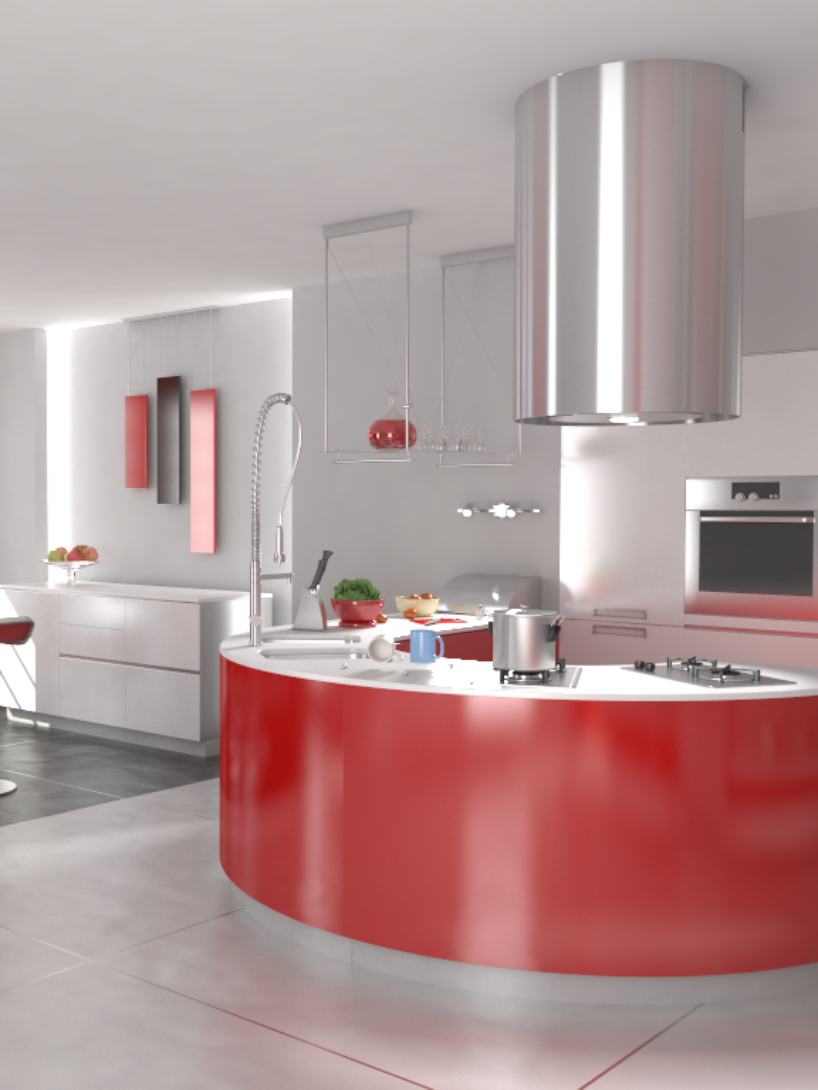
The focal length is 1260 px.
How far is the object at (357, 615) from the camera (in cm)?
535.3
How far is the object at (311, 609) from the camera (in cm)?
522.0
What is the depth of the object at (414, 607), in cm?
585.5
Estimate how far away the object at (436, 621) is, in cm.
556.9
